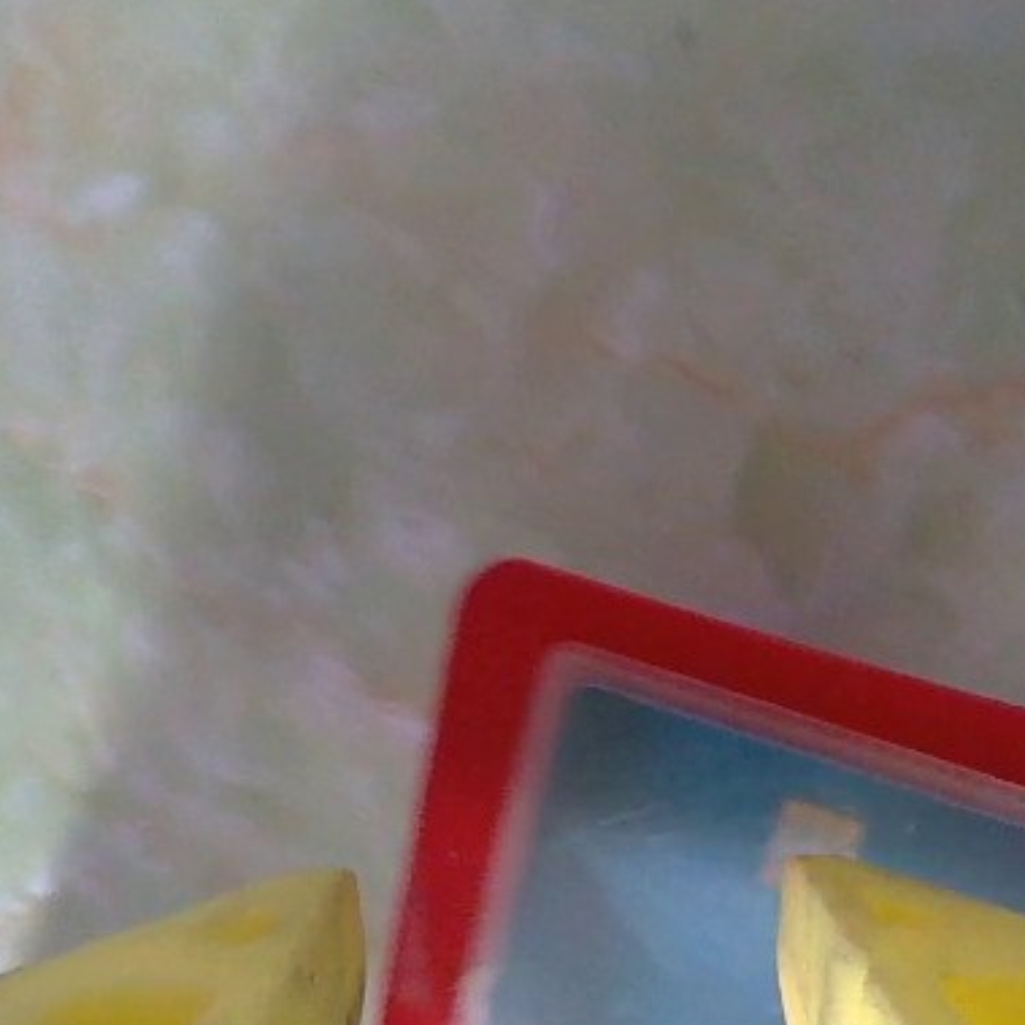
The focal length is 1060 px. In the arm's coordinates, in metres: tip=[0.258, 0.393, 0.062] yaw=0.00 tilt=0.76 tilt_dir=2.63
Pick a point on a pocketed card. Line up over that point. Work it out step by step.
Pocketed card: pixel (707, 853)
Where the gripper would land: (717, 827)
Error right in the picture ≈ -0.001 m
Error up in the picture ≈ -0.004 m
Picture right, in the arm's axes = (cos(yaw), sin(yaw)) = (cos(0.00), sin(0.00)) = (1.000, 0.000)
Picture up, in the arm's axes = (-sin(yaw), cos(yaw)) = (0.000, 1.000)
Move = error right × picture right + error up × picture up = -0.001 × (1.000, 0.000) + (-0.004) × (0.000, 1.000) = (-0.001, -0.004) m
Goal = tip + move = (0.258, 0.393) + (-0.001, -0.004) = (0.257, 0.389) m
Length of the move = √((-0.001)² + (-0.004)²) = 0.004 m
Lined up before the move (within 0.02 m)? 0.004 < 0.02, so yes
